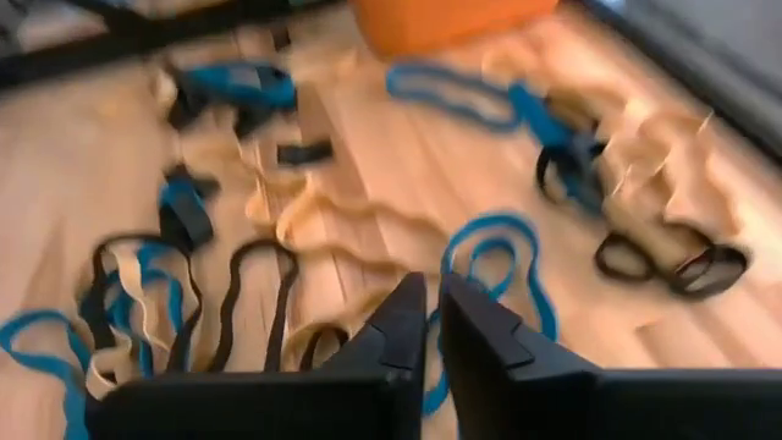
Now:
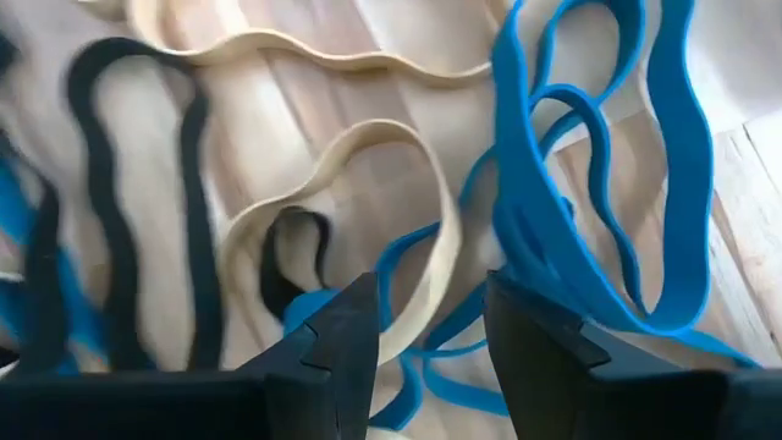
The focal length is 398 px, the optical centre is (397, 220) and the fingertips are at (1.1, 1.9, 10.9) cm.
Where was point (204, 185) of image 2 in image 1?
[285, 312]
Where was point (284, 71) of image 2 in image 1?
[340, 263]
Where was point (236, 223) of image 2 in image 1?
[296, 332]
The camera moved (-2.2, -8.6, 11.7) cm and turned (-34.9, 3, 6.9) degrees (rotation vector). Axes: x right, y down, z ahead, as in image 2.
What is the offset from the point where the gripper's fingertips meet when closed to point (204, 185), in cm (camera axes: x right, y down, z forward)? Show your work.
In image 1: (285, 312)
Lens distortion: small
With the camera's turn undone = (285, 312) rotated by (34.9, -3, -6.9) degrees = (254, 76)
Disparity in y = 76 - 185 = -109 px
Pixels from centre = 76 - 220 = -144 px
Depth = (focal length * move down - pixels from centre * move ahead) / disparity = (398 * (-8.6) - (-144) * 11.7) / (-109) = (-3422.8 - (-1684.8)) / (-109) = -1738 / (-109) = 15.9 cm
Right of the camera = (x - centre x) * depth / focal length = (204 - 397) * 15.9 / 398 = -7.7 cm
Down from the camera = (y - centre y) * depth / focal length = (185 - 220) * 15.9 / 398 = -1.4 cm
Offset = (right, down, depth) - fingertips = (-7.7, -1.4, 15.9) - (1.1, 1.9, 10.9) = (-8.8, -3.3, 5.0) cm
Would the fingertips close on that exact spot? no
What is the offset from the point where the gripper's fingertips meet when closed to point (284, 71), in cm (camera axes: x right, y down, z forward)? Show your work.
In image 1: (340, 263)
Lens distortion: small
With the camera's turn undone = (340, 263) rotated by (34.9, -3, -6.9) degrees = (299, 11)
Disparity in y = 11 - 71 = -60 px
Pixels from centre = 11 - 220 = -209 px
Depth = (focal length * move down - pixels from centre * move ahead) / disparity = (398 * (-8.6) - (-209) * 11.7) / (-60) = (-3422.8 - (-2445.3)) / (-60) = -977.5 / (-60) = 16.3 cm
Right of the camera = (x - centre x) * depth / focal length = (284 - 397) * 16.3 / 398 = -4.6 cm
Down from the camera = (y - centre y) * depth / focal length = (71 - 220) * 16.3 / 398 = -6.1 cm
Offset = (right, down, depth) - fingertips = (-4.6, -6.1, 16.3) - (1.1, 1.9, 10.9) = (-5.7, -8.0, 5.4) cm
Would the fingertips close on that exact spot? no
